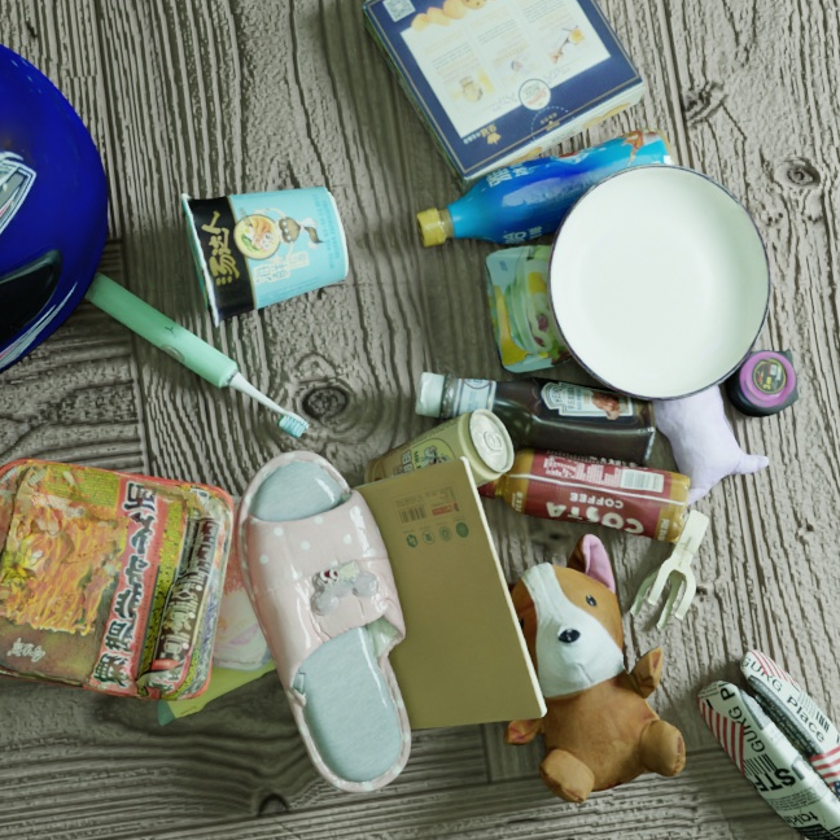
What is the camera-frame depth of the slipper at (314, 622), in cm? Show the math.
Edge pixels: (277, 455), (388, 784)
Actual size across the line of sight ≈ 27.0 cm
Apparent size = √((388 − 277)² + (784 − 455)²) = 347 px
Focal length ≈ 1190 px
Distance = focal length × actual size ÷ apparent size = 1190 × 27.0 ÷ 347 = 92.6 cm
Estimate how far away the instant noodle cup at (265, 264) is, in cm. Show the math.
Edge pixels: (194, 262), (343, 226)
Actual size across the line of sight ≈ 12.6 cm
Apparent size = √((343 − 194)² + (262 − 226)²) = 153 px
Distance = focal length × actual size ÷ apparent size = 1190 × 12.6 ÷ 153 = 98.0 cm
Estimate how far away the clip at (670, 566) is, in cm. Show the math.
Edge pixels: (693, 509), (634, 615)
Actual size across the line of sight ≈ 10.1 cm
Apparent size = √((693 − 634)² + (615 − 509)²) = 121 px
Distance = focal length × actual size ÷ apparent size = 1190 × 10.1 ÷ 121 = 99.3 cm
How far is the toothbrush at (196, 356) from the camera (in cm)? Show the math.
Edge pixels: (91, 284), (308, 429)
Actual size across the line of sight ≈ 22.1 cm
Apparent size = √((308 − 91)² + (429 − 284)²) = 261 px
Distance = focal length × actual size ÷ apparent size = 1190 × 22.1 ÷ 261 = 100.8 cm
